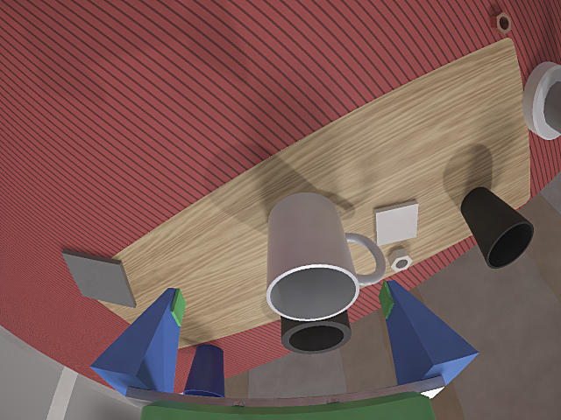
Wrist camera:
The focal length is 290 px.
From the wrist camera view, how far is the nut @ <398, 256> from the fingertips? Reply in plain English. Distance from the claw tips to the nut @ <398, 256> is estimated at 225 millimetres.
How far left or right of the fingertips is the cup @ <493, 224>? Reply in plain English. The sideways correction needed to align the end effector with the cup @ <493, 224> is 214 millimetres to the right.
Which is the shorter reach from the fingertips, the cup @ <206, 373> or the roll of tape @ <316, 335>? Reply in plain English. Of the two candidates, the cup @ <206, 373> and the roll of tape @ <316, 335>, the one nearest the TCP is the roll of tape.
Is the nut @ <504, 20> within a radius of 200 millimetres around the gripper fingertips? nope
